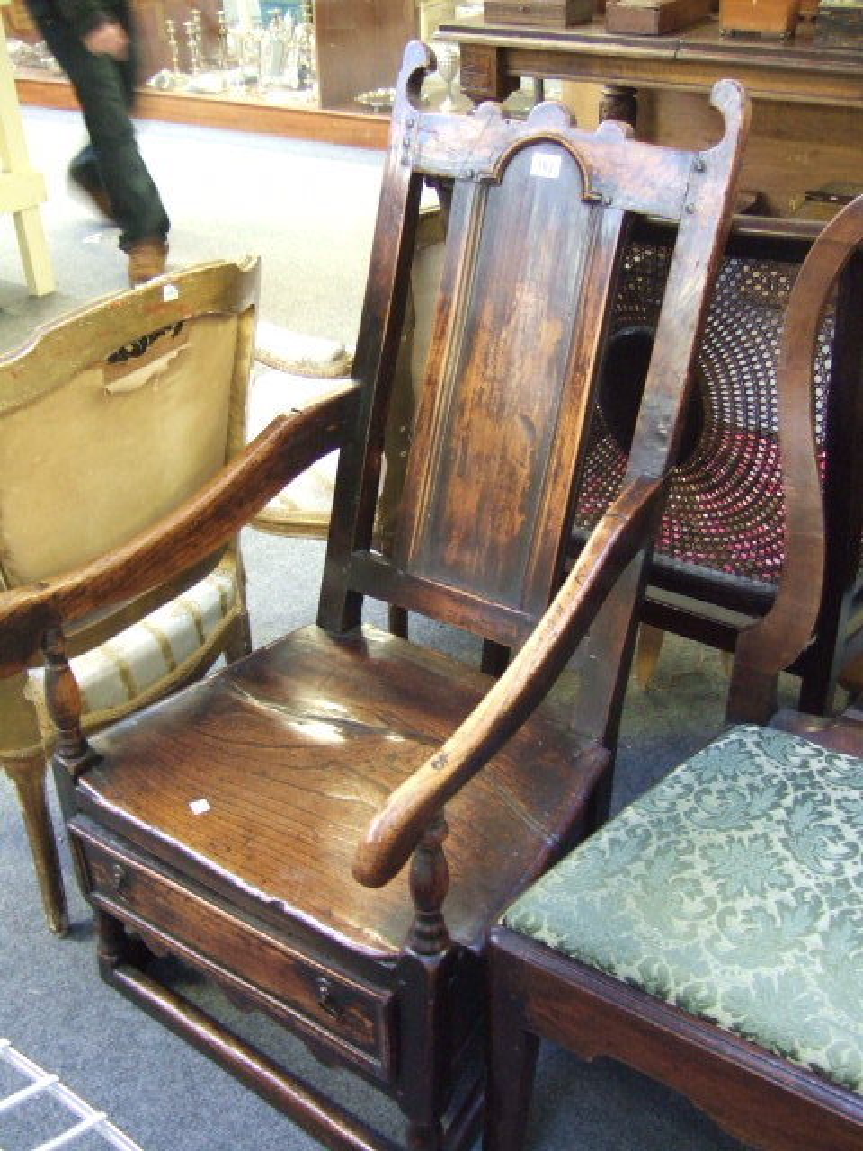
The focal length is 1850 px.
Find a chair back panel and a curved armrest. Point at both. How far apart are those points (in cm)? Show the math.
Chair back panel: pixel (507, 382), depth ≈ 209.7 cm
Curved armrest: pixel (511, 686), depth ≈ 178.8 cm
Offset in the image plane ≈ 32.5 cm
Depth offset = 209.7 - 178.8 = 30.9 cm
Straight-line distance = √(offset in the image plane² + depth offset²) = √(32.5² + 30.9²) = 44.8 cm
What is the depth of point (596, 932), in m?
1.75
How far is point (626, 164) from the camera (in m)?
1.98
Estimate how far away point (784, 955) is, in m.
1.70
